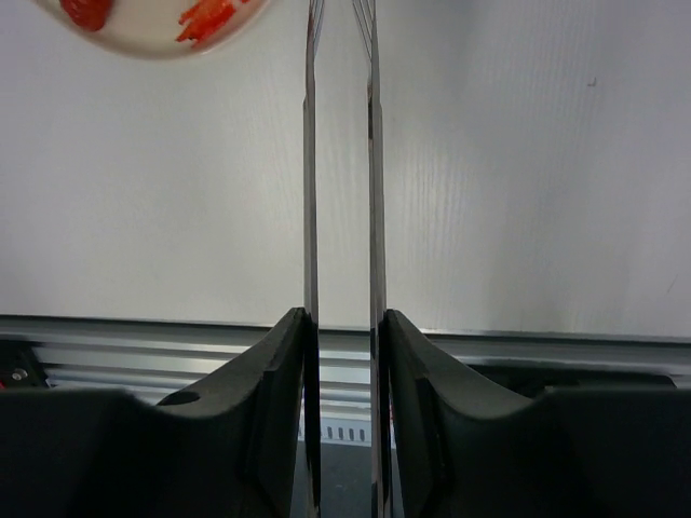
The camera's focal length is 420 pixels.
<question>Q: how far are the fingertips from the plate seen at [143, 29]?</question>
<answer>23.6 cm away.</answer>
